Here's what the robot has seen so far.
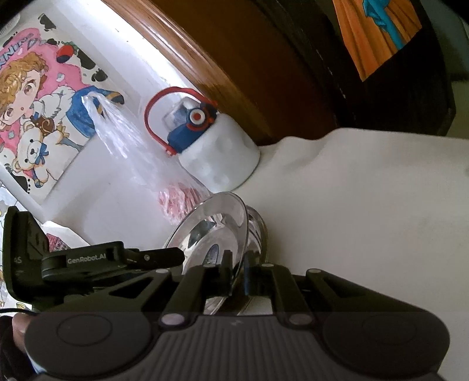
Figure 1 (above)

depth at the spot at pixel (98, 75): 30 centimeters
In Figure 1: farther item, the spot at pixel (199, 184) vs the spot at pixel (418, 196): The spot at pixel (199, 184)
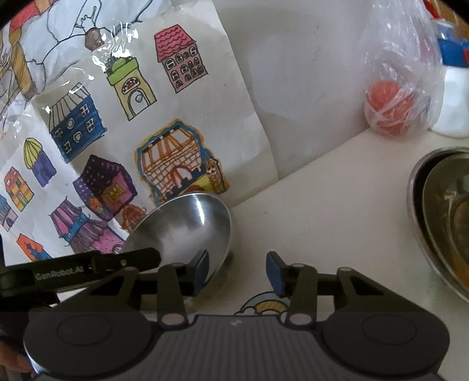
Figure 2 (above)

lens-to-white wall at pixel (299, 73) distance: 20 centimeters
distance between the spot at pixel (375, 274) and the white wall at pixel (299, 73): 21 centimeters
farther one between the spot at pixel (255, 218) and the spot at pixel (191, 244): The spot at pixel (255, 218)
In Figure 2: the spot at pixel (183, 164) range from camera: 21 centimeters
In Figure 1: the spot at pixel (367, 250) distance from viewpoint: 14 centimeters
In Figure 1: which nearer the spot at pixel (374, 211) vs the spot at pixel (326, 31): The spot at pixel (374, 211)
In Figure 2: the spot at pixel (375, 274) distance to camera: 13 centimeters
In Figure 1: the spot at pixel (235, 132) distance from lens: 31 centimeters
